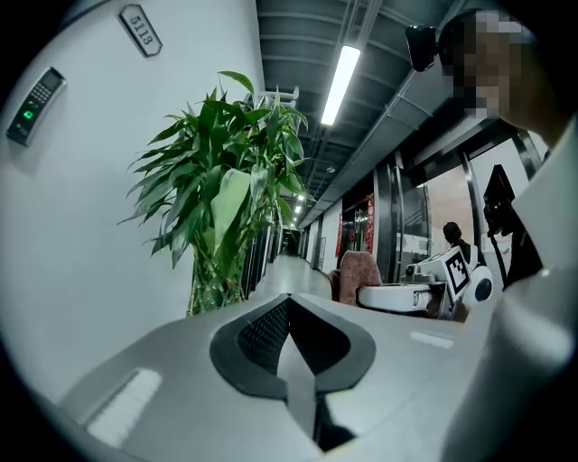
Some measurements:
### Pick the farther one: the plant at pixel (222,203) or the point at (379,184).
point at (379,184)

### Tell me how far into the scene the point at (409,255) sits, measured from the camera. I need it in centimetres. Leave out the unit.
153.2

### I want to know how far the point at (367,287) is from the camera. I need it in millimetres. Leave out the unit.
153

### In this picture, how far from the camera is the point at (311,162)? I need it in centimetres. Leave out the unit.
313.1

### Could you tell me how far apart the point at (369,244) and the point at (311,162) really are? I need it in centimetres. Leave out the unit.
237.5

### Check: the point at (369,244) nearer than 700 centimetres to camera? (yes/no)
Yes.

